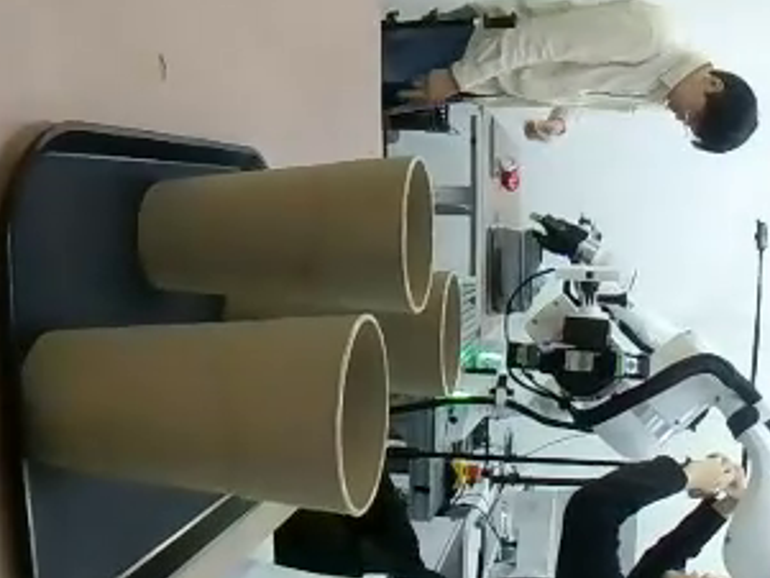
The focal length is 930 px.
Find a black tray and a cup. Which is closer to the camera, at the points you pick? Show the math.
Black tray: at (98, 540), depth ≈ 47.8 cm
Cup: at (246, 410), depth ≈ 36.8 cm
Compare the depths: 36.8 < 47.8
Closer to the camera: cup
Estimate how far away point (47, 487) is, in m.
0.425
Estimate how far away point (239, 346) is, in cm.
37.9
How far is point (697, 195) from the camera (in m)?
3.193
